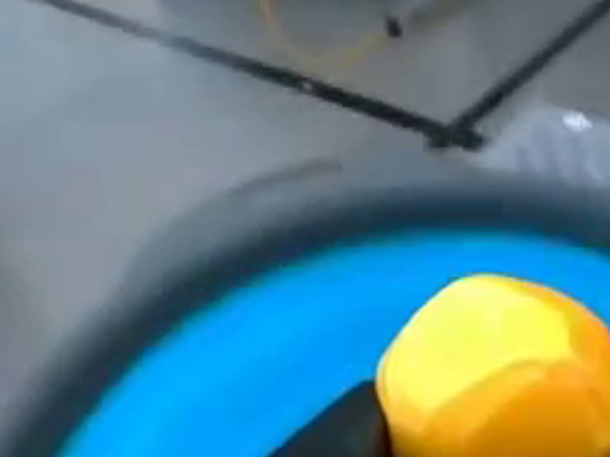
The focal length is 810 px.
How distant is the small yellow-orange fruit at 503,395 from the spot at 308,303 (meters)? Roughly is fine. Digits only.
0.14
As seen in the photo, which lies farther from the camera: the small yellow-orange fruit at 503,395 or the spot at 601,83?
spot at 601,83
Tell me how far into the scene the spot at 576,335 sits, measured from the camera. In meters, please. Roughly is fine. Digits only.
0.09
